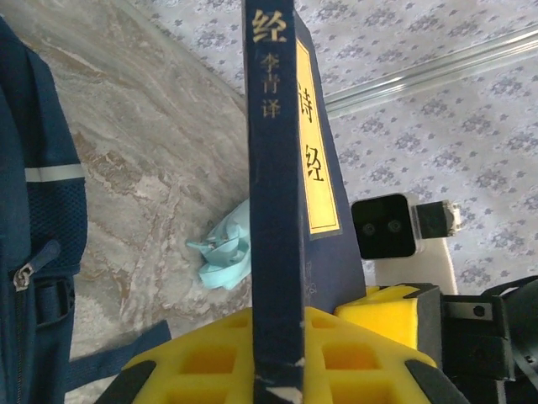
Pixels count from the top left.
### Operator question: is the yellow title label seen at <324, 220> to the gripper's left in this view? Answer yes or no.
no

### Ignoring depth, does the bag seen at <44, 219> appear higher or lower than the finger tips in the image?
higher

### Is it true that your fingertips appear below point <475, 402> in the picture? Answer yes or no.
no

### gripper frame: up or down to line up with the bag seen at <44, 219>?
down

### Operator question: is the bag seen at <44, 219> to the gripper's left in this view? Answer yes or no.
yes

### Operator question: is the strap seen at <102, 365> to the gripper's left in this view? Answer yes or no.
yes

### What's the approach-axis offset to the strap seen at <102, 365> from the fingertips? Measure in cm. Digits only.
13.7

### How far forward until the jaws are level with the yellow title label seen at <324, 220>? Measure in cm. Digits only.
5.9

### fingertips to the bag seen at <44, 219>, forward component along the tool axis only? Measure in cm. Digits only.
14.2

